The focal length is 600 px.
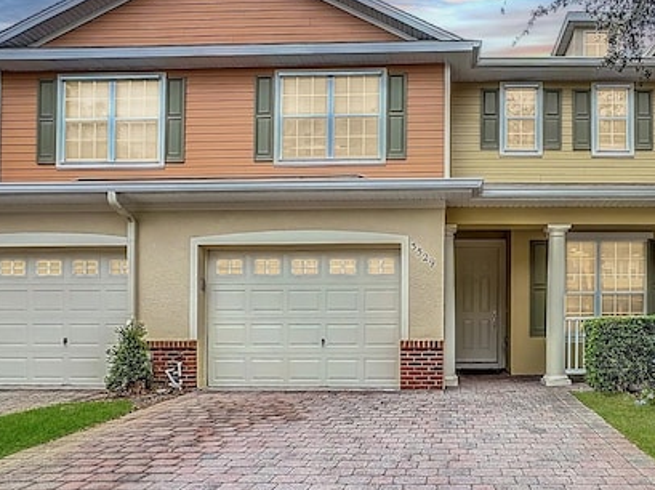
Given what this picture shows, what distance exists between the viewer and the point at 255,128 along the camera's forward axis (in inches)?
436

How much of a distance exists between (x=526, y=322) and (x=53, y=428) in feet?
27.7

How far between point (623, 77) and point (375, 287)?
658cm

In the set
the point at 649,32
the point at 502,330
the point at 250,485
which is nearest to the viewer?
the point at 250,485

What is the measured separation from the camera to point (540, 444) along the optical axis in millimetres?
6393

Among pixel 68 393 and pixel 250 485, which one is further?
pixel 68 393

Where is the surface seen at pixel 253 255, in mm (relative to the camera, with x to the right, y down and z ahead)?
(-1261, 184, 10783)

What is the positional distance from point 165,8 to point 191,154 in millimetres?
2785

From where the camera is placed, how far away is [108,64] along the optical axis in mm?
11485

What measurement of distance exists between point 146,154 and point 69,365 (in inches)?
156

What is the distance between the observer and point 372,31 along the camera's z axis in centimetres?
1095

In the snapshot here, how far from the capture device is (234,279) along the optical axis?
426 inches

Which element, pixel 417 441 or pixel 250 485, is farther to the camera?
pixel 417 441

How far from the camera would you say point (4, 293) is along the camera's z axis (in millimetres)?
11380

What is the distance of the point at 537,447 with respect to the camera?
627 cm

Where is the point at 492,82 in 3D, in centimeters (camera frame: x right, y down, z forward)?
(333, -328, 1184)

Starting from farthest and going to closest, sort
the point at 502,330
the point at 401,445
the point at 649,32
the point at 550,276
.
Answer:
the point at 502,330 > the point at 550,276 > the point at 649,32 > the point at 401,445

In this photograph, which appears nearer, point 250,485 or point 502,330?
point 250,485

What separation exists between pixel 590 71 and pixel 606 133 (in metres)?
1.30

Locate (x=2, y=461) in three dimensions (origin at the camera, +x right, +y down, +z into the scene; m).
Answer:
(-3.25, 2.20, 6.51)

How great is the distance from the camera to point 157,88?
11.5 m

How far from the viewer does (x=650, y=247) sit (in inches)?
452

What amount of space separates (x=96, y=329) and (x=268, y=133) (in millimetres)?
4552
